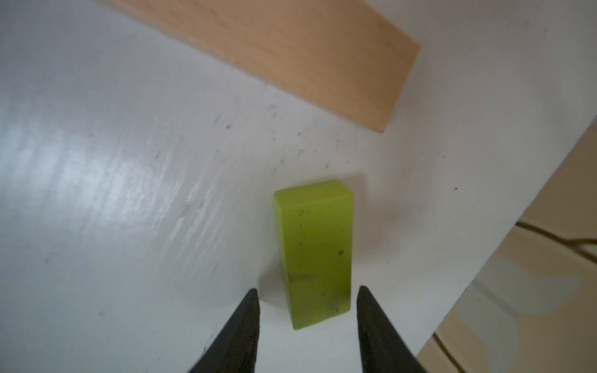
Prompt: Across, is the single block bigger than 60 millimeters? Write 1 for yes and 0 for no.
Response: 0

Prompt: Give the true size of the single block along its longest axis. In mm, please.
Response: 58

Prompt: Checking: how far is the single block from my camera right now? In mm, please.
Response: 83

